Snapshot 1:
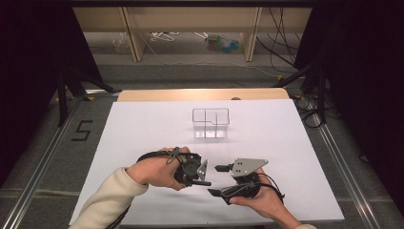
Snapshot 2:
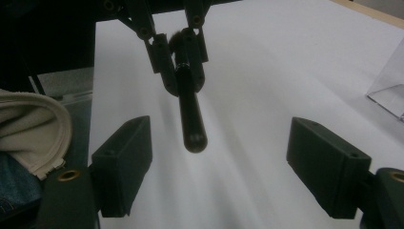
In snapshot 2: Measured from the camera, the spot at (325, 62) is 28.9 centimeters away.
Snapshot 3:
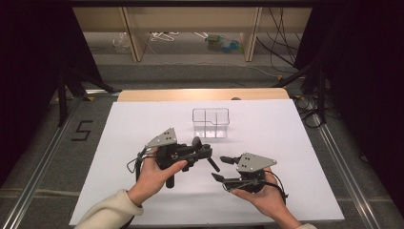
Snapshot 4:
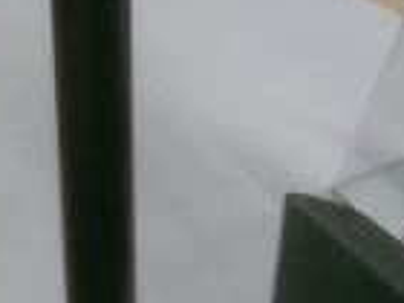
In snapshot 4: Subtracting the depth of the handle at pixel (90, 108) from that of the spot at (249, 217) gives 20.6 centimeters.
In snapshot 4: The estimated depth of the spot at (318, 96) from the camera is 38.1 centimeters.
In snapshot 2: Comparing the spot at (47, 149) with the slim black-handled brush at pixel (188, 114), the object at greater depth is the spot at (47, 149).
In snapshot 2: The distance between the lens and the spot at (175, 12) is 44.0 centimeters.
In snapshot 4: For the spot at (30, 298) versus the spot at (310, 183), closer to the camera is the spot at (30, 298).
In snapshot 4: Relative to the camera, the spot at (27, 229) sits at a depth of 24.9 centimeters.
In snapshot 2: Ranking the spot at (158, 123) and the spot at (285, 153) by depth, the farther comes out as the spot at (158, 123).
